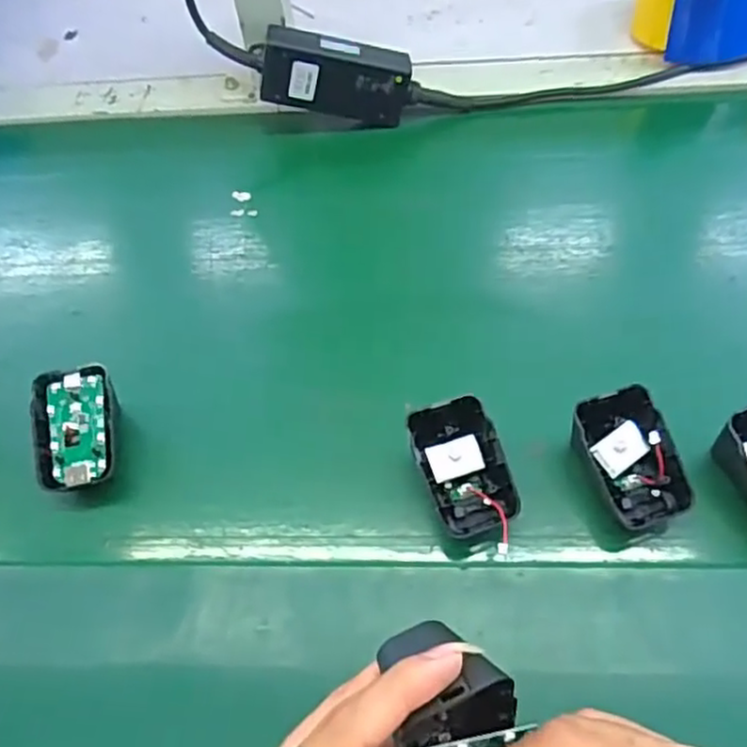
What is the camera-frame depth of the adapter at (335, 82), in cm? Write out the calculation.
Opposite edges: (262, 60), (408, 93)
True span across the view ≈ 12.0 cm
Span in the image = √((408 − 262)² + (93 − 60)²) = 150 px
Focal length ≈ 680 px
Distance = focal length × true span ÷ span in the image = 680 × 12.0 ÷ 150 = 54.4 cm
